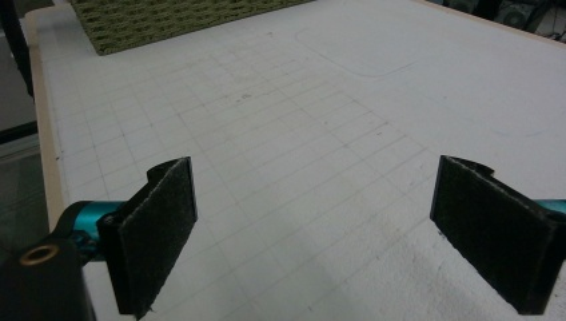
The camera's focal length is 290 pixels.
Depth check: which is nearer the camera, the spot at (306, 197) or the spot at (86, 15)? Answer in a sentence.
Of the spot at (306, 197) and the spot at (86, 15), nearest the camera position is the spot at (306, 197).
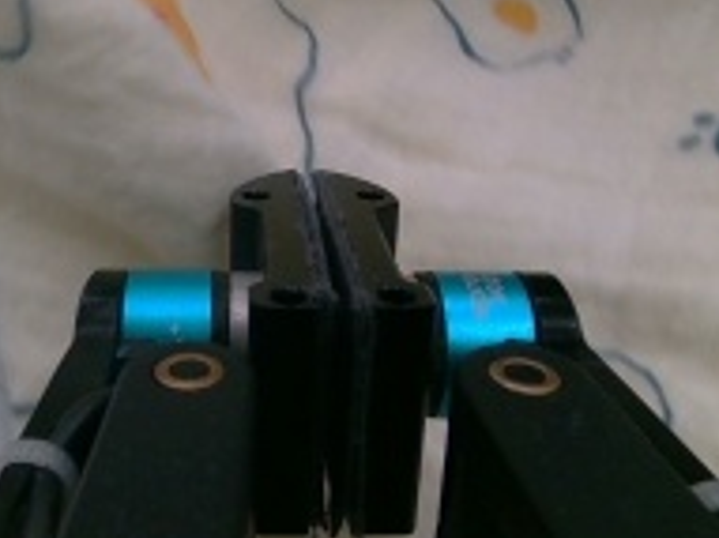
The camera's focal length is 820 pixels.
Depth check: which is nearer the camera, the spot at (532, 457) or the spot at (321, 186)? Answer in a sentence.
Of the spot at (532, 457) and the spot at (321, 186), nearest the camera position is the spot at (532, 457).
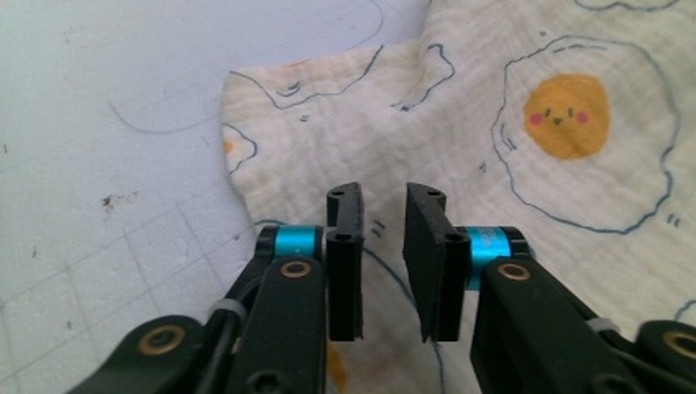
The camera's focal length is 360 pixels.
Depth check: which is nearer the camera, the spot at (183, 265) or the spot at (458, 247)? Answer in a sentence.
Of the spot at (183, 265) and the spot at (458, 247), nearest the camera position is the spot at (458, 247).
